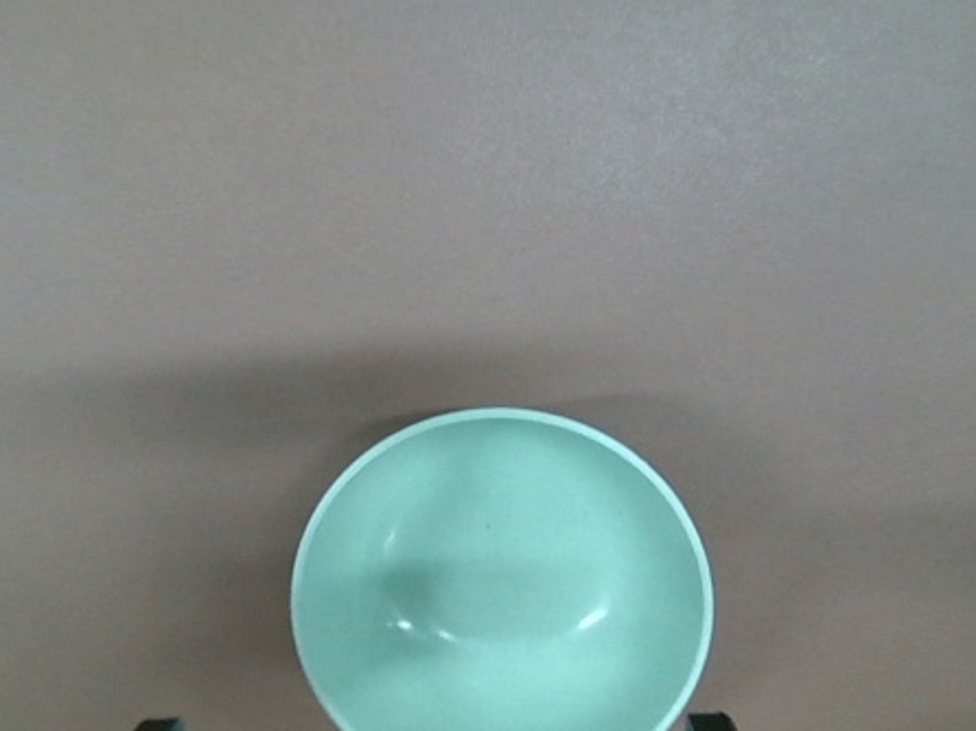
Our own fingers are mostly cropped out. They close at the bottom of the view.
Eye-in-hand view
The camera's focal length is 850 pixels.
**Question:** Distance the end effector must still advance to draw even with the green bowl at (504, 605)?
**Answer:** Close to 15.3 cm.

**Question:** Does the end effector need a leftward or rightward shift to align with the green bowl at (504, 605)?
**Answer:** Right, judging by the image.

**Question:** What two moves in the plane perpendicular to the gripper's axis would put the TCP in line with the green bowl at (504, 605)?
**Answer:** It's 1.6 cm to the right and 2.8 cm down in the gripper's frame.

